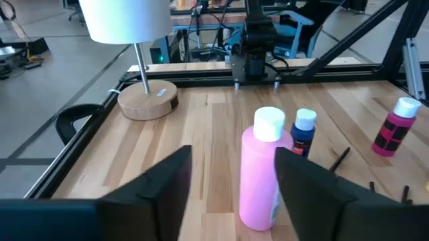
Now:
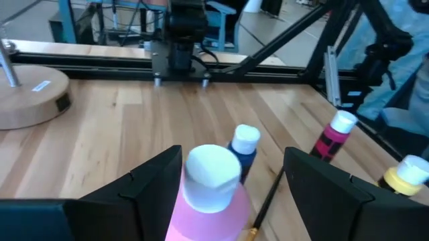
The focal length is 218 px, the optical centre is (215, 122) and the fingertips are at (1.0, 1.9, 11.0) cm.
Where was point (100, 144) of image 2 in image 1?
[199, 130]
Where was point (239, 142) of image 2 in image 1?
[300, 120]
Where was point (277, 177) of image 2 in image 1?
[340, 157]
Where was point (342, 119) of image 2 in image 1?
[405, 104]
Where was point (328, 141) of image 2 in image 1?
[391, 126]
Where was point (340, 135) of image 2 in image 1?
[405, 120]
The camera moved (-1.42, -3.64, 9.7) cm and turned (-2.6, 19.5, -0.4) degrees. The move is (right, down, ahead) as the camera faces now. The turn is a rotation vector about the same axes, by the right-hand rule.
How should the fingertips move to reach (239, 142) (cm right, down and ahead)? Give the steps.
In image 1: (300, 120)
Lens distortion: small
Corrected for the turn = (300, 120) rotated by (2.6, -19.5, 0.4) degrees = (222, 111)
Shift in y = 111 - 142 = -31 px
Pixels from centre = 111 - 122 = -11 px
Depth = (focal length * move down - pixels from centre * move ahead) / shift = (218 * (-3.64) - (-11) * 9.7) / (-31) = (-793.52 - (-106.7)) / (-31) = -686.82 / (-31) = 22.2 cm
Right of the camera = (x - centre x) * depth / focal length = (239 - 215) * 22.2 / 218 = 2.4 cm
Down from the camera = (y - centre y) * depth / focal length = (142 - 122) * 22.2 / 218 = 2.0 cm
From the fingertips = (right, down, depth) - fingertips = (2.4, 2.0, 22.2) - (1.0, 1.9, 11.0) = (1.4, 0.1, 11.2) cm
Between the fingers? no
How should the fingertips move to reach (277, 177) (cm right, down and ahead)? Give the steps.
In image 1: (340, 157)
Lens distortion: small
Corrected for the turn = (340, 157) rotated by (2.6, -19.5, 0.4) degrees = (254, 144)
Shift in y = 144 - 177 = -33 px
Pixels from centre = 144 - 122 = 22 px
Depth = (focal length * move down - pixels from centre * move ahead) / shift = (218 * (-3.64) - 22 * 9.7) / (-33) = (-793.52 - 213.4) / (-33) = -1006.92 / (-33) = 30.5 cm
Right of the camera = (x - centre x) * depth / focal length = (277 - 215) * 30.5 / 218 = 8.7 cm
Down from the camera = (y - centre y) * depth / focal length = (177 - 122) * 30.5 / 218 = 7.7 cm
From the fingertips = (right, down, depth) - fingertips = (8.7, 7.7, 30.5) - (1.0, 1.9, 11.0) = (7.7, 5.8, 19.5) cm
Between the fingers? no
